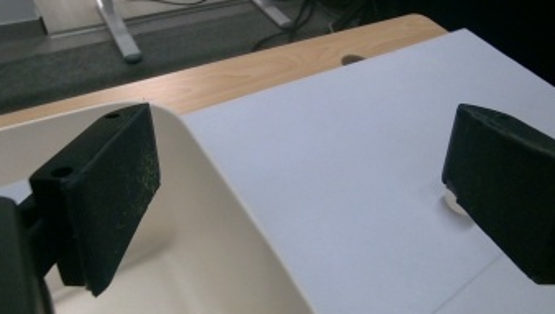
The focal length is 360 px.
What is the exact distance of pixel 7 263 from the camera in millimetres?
51

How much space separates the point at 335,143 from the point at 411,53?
26.2 cm

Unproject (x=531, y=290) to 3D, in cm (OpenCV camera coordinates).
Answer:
(23.2, 12.1, 32.2)

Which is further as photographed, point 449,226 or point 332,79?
point 332,79

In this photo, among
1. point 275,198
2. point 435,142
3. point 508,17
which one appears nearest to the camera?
point 275,198

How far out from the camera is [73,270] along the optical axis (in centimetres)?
7.1

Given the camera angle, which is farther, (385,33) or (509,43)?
(509,43)

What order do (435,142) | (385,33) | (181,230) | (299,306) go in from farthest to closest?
(385,33) > (435,142) > (181,230) > (299,306)

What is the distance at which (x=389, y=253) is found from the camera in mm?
324

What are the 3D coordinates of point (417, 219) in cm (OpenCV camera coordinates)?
(14.0, 6.2, 35.3)

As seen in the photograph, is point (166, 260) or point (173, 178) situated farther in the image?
point (166, 260)

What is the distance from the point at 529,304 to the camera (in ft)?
1.025

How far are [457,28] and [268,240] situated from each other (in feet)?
5.162

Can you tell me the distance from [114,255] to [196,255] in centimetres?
20.2

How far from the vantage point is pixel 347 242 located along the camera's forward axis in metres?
0.324

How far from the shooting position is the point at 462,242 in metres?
0.344

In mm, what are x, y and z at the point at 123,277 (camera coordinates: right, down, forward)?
(-118, 92, 273)

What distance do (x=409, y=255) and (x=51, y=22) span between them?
1884 millimetres

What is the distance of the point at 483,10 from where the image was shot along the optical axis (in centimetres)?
131.0

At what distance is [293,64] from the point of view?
533 mm

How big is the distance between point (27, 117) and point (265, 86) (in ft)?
0.923

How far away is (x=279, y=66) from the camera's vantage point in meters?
0.526

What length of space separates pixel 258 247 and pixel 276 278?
0.016 metres
